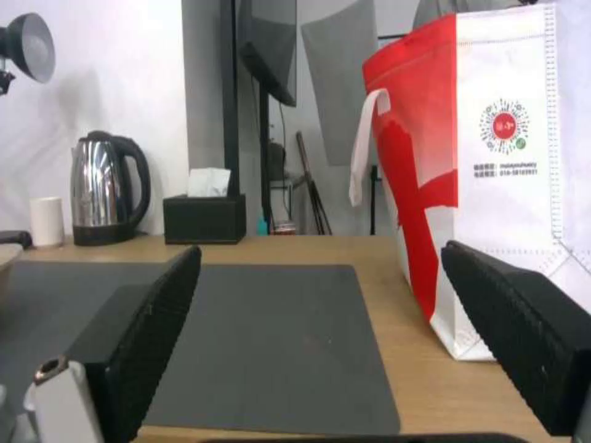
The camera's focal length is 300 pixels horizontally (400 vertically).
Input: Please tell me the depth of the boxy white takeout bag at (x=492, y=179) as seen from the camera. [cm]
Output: around 31.7 cm
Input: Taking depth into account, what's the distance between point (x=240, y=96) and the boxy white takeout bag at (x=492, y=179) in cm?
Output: around 112.6 cm
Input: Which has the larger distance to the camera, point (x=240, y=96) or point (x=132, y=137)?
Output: point (x=240, y=96)
